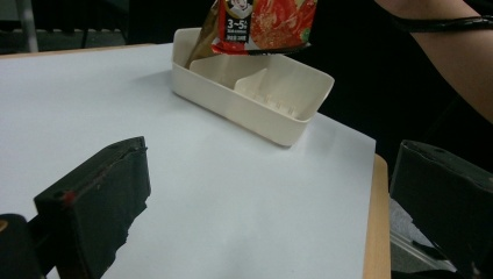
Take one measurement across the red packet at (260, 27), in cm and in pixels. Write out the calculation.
Physical size ≈ 12.7 cm
Edges: (218, 27), (311, 27)
Size in the image = 311 - 218 = 93 px
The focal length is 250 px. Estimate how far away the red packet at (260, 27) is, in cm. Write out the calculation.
Depth = focal length · physical size / size in the image = 250 · 12.7 / 93 = 34.1 cm
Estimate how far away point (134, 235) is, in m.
0.19
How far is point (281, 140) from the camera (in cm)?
35.8
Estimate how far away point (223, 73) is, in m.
0.48
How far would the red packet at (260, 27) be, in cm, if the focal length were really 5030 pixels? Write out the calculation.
Depth = focal length · physical size / size in the image = 5030 · 12.7 / 93 = 686.9 cm
